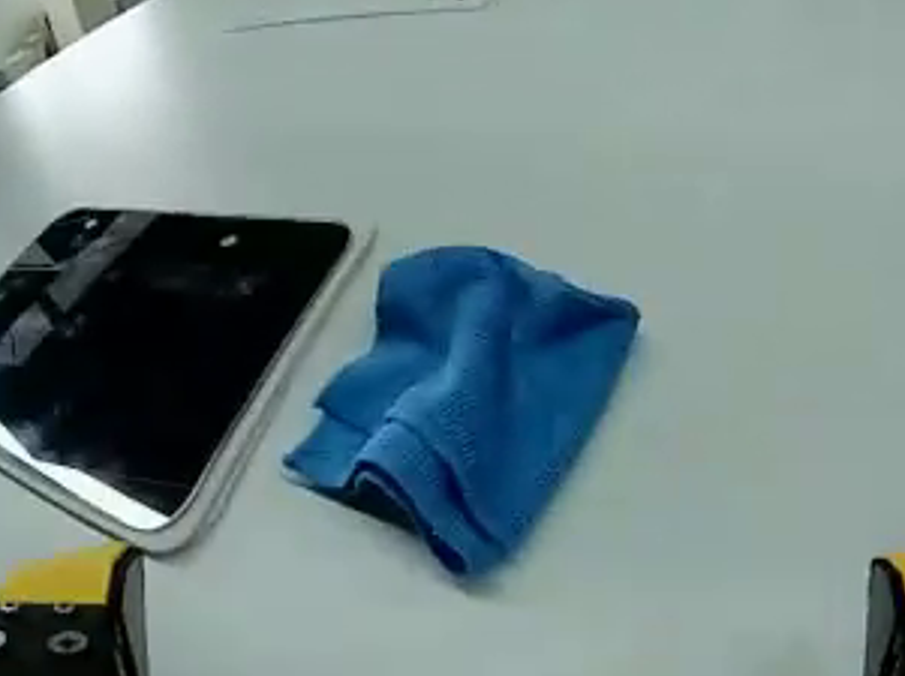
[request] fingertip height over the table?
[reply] Approx. 34 millimetres.
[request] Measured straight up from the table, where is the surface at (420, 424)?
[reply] Approx. 29 millimetres.
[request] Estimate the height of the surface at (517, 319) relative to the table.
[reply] Approx. 22 millimetres.
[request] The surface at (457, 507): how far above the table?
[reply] Approx. 17 millimetres.
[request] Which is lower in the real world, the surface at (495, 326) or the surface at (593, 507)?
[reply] The surface at (593, 507).
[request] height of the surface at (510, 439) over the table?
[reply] Approx. 15 millimetres.
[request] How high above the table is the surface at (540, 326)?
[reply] Approx. 19 millimetres.
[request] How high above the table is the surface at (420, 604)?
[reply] Approx. 0 millimetres.
